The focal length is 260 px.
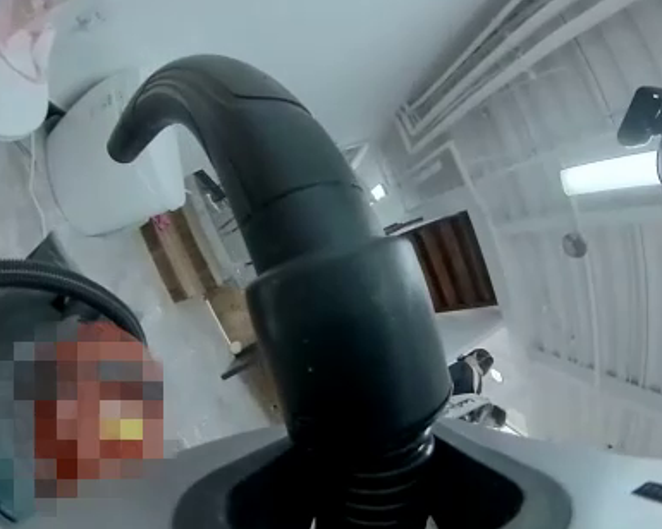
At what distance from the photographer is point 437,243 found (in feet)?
10.403

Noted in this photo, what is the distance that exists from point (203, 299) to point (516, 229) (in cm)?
282.6

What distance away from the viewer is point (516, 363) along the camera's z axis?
265.1 centimetres

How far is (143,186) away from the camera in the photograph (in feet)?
2.936

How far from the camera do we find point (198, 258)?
1.840 metres

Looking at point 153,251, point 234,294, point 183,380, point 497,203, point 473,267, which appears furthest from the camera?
point 473,267

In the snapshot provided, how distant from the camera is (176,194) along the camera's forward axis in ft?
3.446

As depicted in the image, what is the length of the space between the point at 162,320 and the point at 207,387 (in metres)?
0.454

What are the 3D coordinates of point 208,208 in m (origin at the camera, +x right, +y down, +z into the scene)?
(-1.120, -0.521, 2.327)

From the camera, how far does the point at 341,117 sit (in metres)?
2.432

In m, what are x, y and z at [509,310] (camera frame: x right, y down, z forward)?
(2.011, 0.487, 2.488)

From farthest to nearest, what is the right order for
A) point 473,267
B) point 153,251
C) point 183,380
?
point 473,267
point 153,251
point 183,380

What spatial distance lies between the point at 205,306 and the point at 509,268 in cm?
291.9

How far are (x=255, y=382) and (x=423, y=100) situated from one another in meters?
3.059

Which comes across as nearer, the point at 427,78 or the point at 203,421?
the point at 203,421

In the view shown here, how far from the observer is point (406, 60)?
174.9 cm

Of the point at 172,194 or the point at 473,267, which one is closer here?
the point at 172,194

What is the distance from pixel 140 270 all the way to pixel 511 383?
12.852 feet

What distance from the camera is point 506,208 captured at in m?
2.317

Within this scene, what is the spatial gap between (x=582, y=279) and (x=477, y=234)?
1185mm

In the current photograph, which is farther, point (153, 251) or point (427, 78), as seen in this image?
point (427, 78)

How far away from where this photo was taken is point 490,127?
2070 millimetres

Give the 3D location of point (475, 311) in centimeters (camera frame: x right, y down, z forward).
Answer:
(196.3, 62.6, 316.4)
